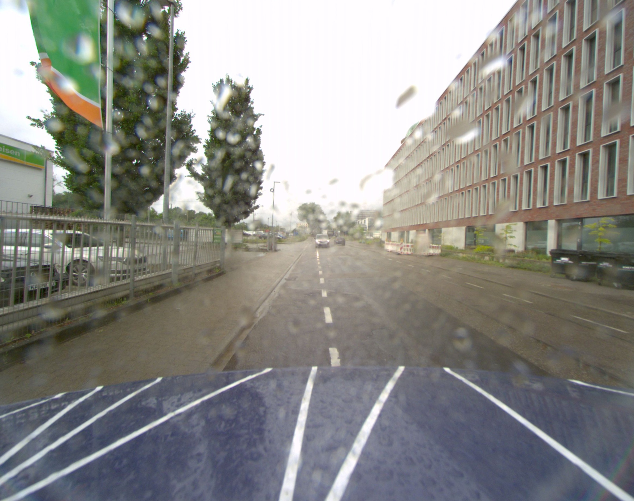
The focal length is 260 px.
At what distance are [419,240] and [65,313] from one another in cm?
4507

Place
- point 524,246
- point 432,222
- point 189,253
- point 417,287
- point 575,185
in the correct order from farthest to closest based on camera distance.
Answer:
point 432,222, point 524,246, point 575,185, point 417,287, point 189,253

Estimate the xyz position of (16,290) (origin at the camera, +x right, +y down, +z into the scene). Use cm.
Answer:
(-358, 47, 306)

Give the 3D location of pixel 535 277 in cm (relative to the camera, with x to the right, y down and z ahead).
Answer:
(1135, 137, 1355)

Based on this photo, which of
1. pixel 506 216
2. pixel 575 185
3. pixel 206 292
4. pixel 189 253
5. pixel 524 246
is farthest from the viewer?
pixel 506 216

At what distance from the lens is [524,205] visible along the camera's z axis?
19.6 m

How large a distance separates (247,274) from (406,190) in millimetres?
46775

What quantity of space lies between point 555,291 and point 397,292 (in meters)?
6.91

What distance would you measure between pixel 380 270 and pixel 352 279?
3733 mm

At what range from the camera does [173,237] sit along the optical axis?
6.34m

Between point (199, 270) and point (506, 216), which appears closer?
point (199, 270)

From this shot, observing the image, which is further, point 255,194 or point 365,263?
point 255,194

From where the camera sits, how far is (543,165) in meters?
17.9

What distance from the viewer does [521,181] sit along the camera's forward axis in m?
19.8

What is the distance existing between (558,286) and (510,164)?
46.4 feet

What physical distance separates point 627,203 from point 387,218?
177 feet

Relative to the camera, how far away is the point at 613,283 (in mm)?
9639

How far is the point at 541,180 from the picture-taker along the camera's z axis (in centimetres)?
1794

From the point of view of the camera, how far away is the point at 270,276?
10.7 m

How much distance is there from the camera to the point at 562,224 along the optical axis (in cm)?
1665

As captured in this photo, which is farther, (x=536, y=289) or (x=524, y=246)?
(x=524, y=246)

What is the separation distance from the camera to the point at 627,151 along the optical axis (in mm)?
12797

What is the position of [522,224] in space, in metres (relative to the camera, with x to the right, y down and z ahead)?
(15.75, -2.01, 19.80)
